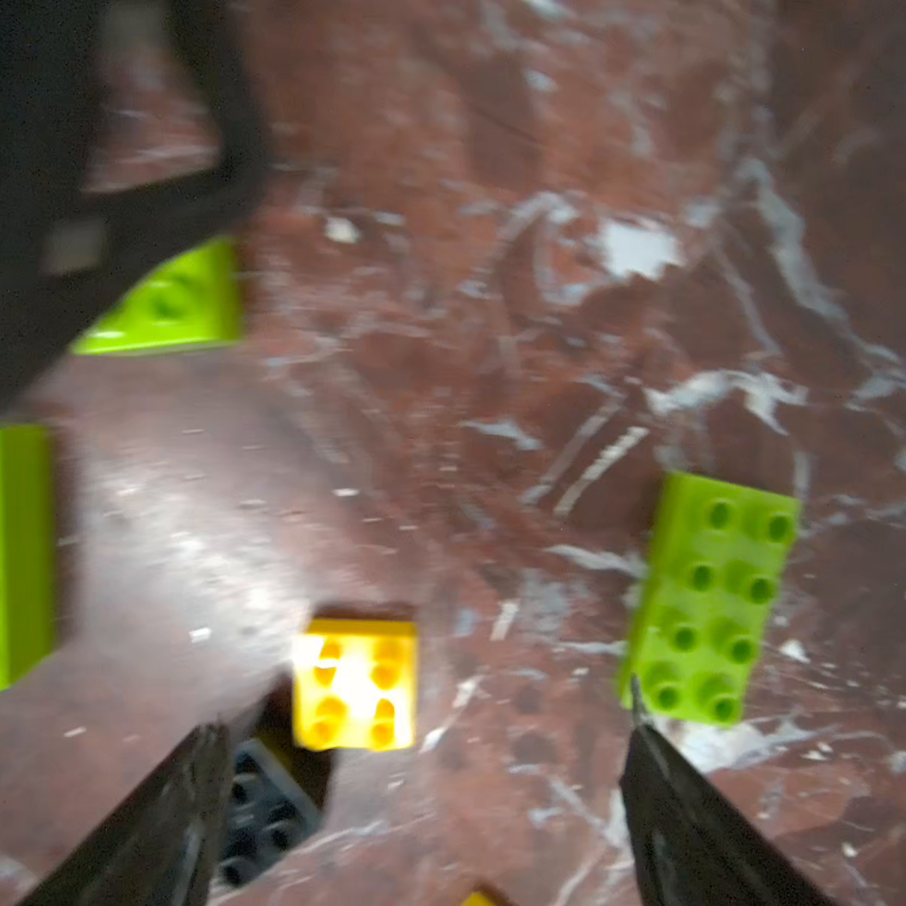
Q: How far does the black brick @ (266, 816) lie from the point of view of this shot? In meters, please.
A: 0.136
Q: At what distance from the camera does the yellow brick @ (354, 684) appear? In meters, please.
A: 0.141
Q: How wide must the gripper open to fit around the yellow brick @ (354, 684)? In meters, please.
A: 0.035
